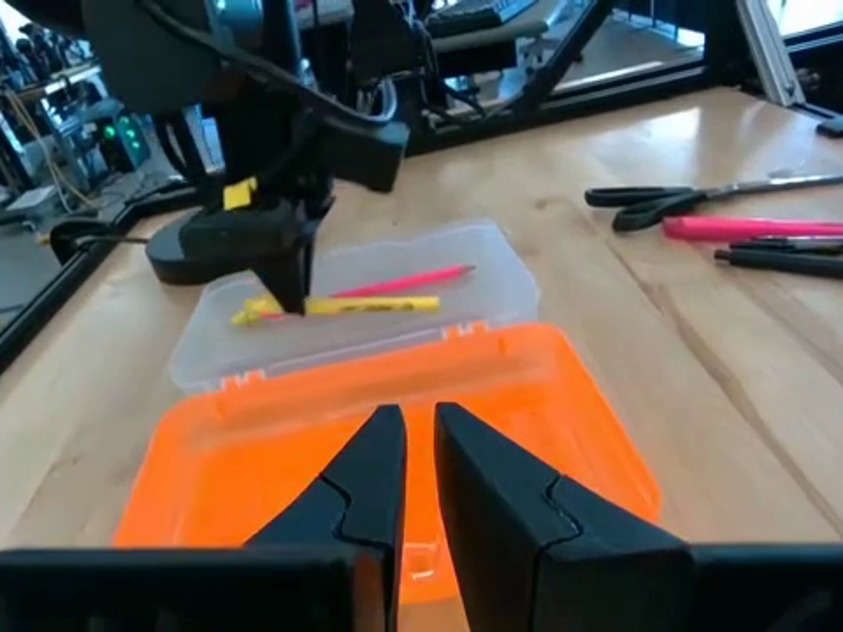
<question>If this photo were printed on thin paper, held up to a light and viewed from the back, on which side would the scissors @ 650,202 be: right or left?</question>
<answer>left</answer>
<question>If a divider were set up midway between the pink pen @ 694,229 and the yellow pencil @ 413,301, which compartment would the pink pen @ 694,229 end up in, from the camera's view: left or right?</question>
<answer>right</answer>
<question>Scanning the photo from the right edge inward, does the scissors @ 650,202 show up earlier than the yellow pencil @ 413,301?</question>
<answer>yes</answer>
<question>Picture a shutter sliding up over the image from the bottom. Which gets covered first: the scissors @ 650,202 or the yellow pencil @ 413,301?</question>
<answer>the yellow pencil</answer>
